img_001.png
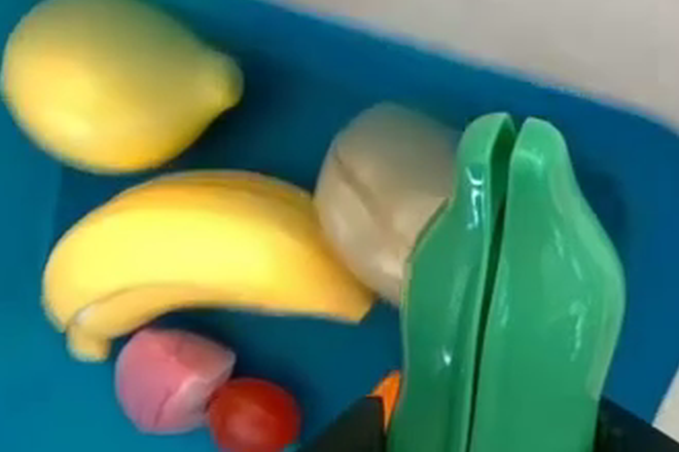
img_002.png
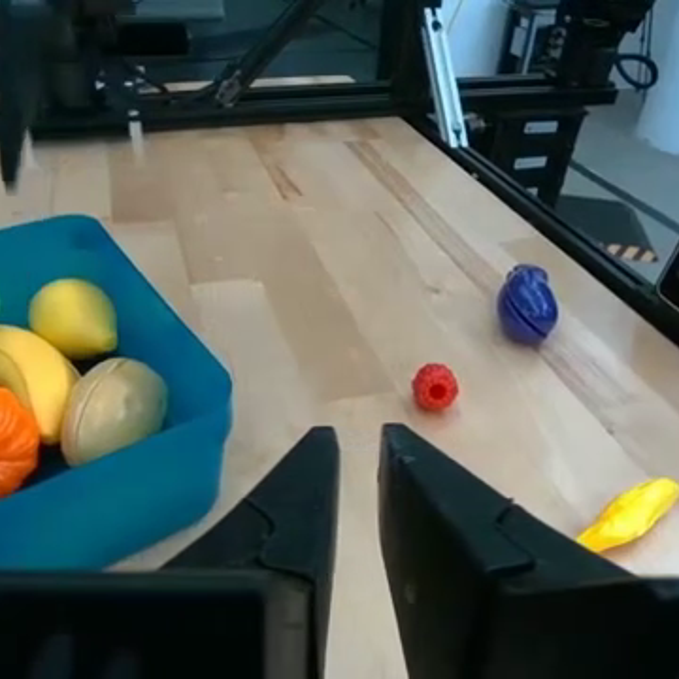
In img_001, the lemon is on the left.
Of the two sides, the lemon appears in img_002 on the left.
